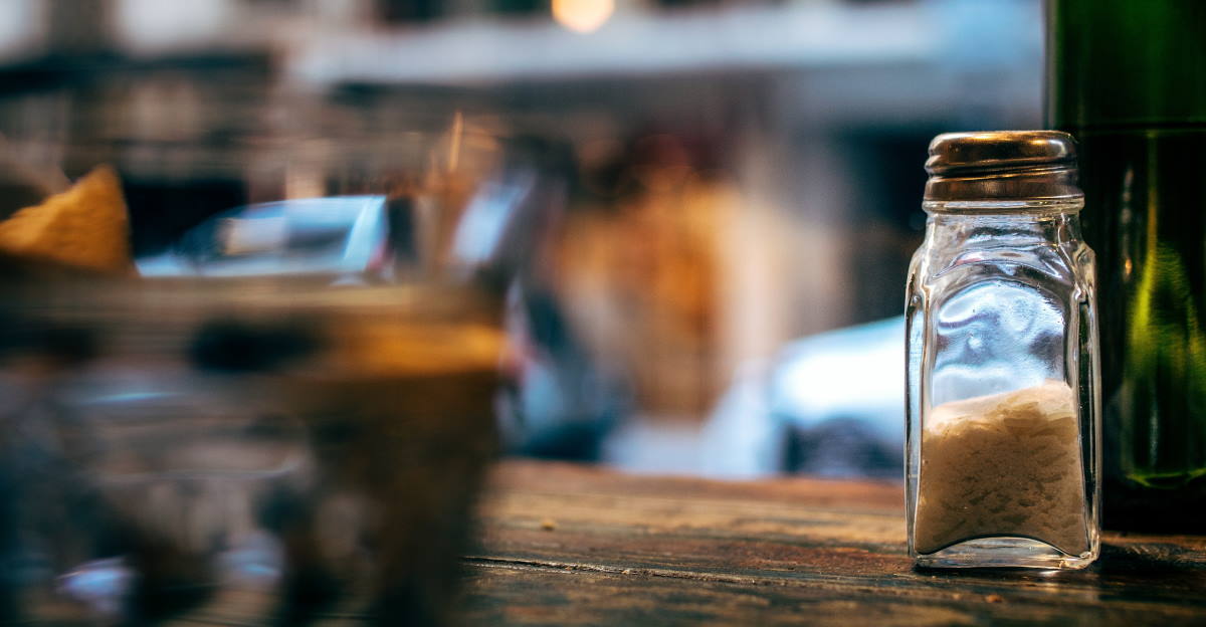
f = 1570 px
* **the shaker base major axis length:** 4.2 centimetres
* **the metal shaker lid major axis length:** 3.5 centimetres
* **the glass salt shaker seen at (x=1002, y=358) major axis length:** 10.2 centimetres
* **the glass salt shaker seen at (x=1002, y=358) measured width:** 4.5 centimetres
